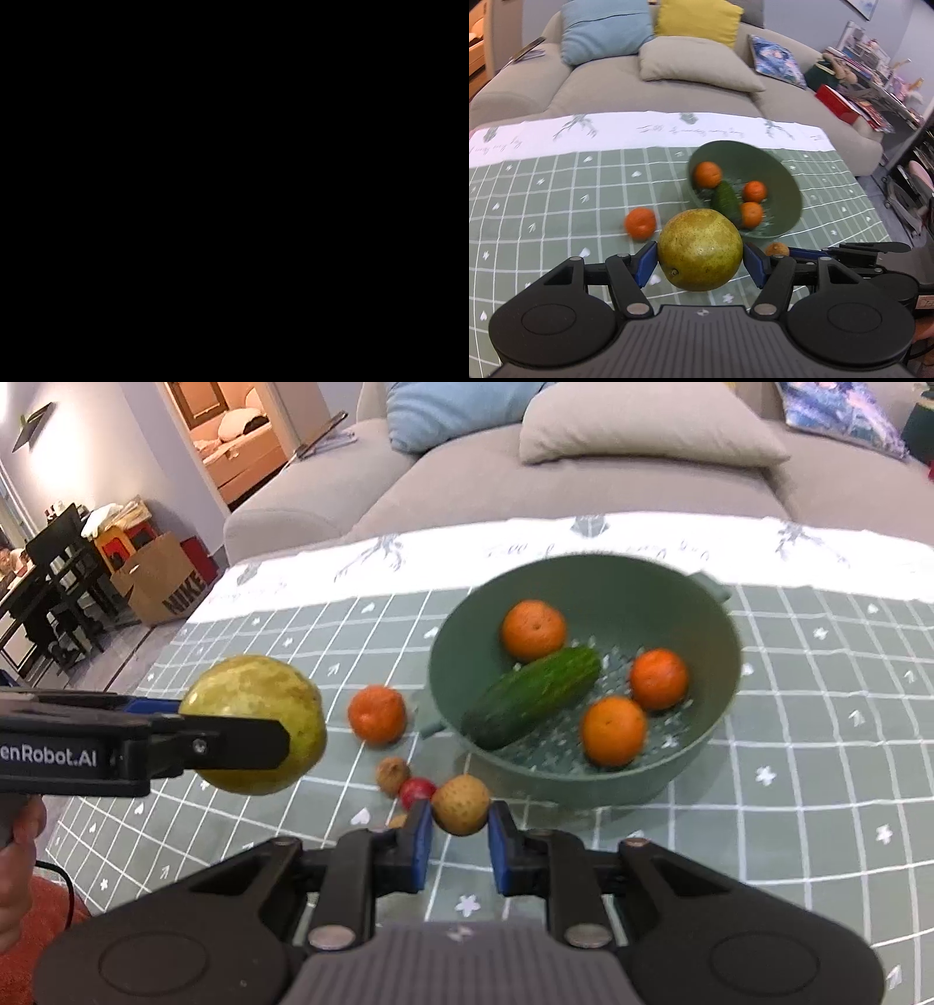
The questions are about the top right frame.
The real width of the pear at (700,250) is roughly 5.5 cm.
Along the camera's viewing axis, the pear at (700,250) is 12.3 cm out.
